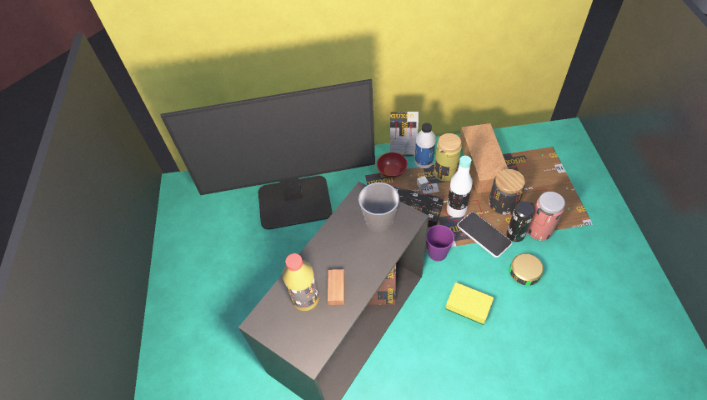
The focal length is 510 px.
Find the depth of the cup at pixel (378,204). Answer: Measured from the camera, the cup at pixel (378,204) is 3.9 feet away.
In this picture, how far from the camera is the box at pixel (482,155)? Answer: The distance between the lens and the box at pixel (482,155) is 5.2 feet.
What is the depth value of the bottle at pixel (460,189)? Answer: Relative to the camera, the bottle at pixel (460,189) sits at a depth of 4.7 feet.
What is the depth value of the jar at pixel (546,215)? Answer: The estimated depth of the jar at pixel (546,215) from the camera is 4.5 feet.
